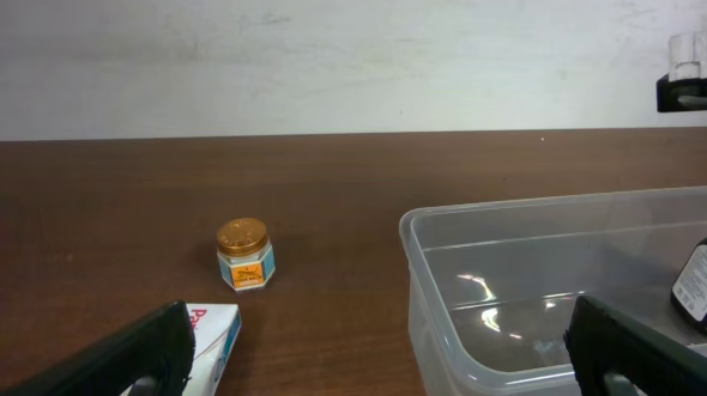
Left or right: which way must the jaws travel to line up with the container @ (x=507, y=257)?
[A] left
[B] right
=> B
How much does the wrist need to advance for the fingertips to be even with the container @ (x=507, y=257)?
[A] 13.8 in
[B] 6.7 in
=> B
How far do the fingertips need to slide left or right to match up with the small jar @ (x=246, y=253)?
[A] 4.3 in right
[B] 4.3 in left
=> B
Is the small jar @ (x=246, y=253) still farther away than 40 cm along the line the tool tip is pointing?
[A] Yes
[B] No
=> B
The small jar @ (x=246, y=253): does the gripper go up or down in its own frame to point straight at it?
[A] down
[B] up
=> A
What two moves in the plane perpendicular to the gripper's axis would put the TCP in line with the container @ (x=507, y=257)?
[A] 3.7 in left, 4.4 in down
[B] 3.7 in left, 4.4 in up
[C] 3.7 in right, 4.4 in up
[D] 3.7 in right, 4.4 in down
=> D
